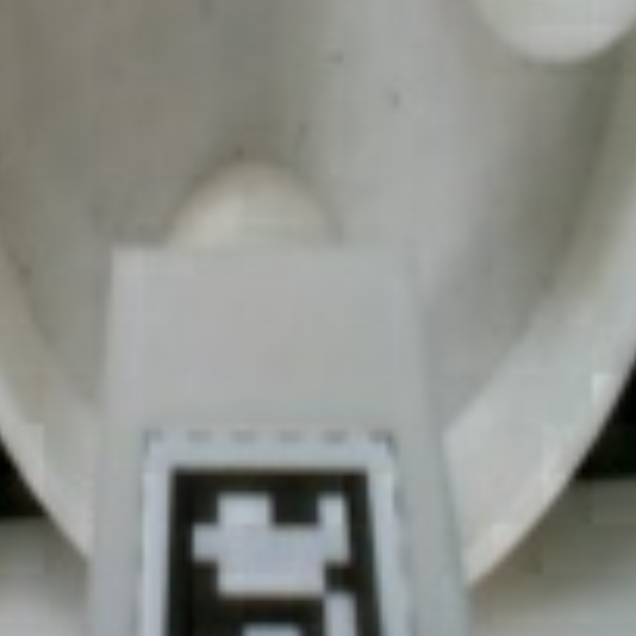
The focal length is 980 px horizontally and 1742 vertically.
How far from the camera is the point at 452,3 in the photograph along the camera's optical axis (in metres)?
0.144

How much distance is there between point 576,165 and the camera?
0.479 feet

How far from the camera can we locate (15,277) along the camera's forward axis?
14.2 cm

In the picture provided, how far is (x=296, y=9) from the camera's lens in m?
0.142

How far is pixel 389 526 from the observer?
8.4cm

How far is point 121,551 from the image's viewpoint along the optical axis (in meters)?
0.081

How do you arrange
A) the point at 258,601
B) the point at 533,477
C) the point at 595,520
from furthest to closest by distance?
the point at 595,520 > the point at 533,477 > the point at 258,601

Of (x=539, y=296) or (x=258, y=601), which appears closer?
(x=258, y=601)

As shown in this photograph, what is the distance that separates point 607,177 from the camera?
0.464 ft

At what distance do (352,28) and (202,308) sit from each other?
4.3 cm

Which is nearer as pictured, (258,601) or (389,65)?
(258,601)

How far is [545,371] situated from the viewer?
143 mm

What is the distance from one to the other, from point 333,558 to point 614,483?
99mm

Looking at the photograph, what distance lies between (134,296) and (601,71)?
0.231ft

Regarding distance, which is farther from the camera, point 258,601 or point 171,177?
point 171,177

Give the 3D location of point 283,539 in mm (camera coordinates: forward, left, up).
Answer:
(83, 3, -11)

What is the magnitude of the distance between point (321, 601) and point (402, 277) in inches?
1.60

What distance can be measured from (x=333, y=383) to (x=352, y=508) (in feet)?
0.074

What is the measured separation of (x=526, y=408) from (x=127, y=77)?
6.3 cm

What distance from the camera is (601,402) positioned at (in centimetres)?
13.4

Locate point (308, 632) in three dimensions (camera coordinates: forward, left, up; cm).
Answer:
(7.9, 0.1, -1.4)

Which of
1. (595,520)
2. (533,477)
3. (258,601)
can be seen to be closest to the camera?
(258,601)

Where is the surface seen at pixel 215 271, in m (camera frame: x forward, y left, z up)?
(0.115, 0.012, 0.003)
